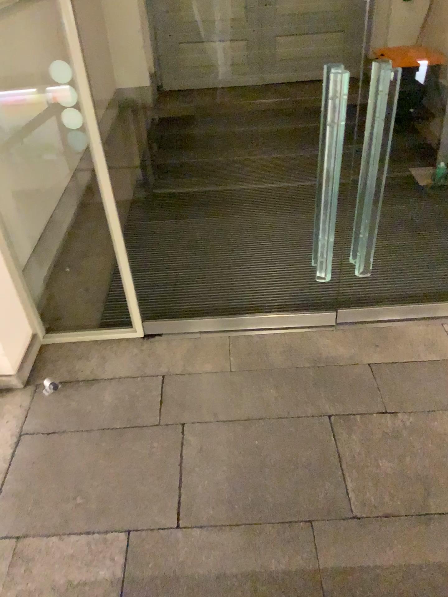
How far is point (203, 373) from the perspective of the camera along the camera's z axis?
289cm

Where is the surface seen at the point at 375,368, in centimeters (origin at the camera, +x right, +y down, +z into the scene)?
(89, 44, 286)

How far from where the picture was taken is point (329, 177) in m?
2.62

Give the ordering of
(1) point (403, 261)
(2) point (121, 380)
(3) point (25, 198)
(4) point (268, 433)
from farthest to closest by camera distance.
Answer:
(1) point (403, 261)
(3) point (25, 198)
(2) point (121, 380)
(4) point (268, 433)

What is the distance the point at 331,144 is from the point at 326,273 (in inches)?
29.2

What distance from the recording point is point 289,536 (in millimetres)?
2090

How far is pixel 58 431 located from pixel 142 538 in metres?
0.79

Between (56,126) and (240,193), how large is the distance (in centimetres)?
174

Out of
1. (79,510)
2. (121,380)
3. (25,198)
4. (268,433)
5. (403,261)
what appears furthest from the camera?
(403,261)

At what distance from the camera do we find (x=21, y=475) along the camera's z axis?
241 centimetres

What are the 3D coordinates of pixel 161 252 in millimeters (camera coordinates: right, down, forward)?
(-509, -331, 4047)

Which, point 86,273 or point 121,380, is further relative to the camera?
point 86,273

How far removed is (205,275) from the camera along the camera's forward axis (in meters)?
3.70

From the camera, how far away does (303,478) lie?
2.32 meters

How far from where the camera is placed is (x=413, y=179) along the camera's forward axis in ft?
15.7

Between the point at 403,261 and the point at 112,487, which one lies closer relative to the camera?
the point at 112,487

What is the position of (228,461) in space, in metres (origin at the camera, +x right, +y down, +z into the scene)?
(0.03, 0.83, 2.41)

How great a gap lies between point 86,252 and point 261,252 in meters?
1.43

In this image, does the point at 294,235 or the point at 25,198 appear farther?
the point at 294,235

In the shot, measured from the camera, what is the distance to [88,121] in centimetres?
237

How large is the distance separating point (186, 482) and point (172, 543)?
11.3 inches

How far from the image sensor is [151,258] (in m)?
3.96

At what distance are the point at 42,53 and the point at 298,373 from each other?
3231 millimetres
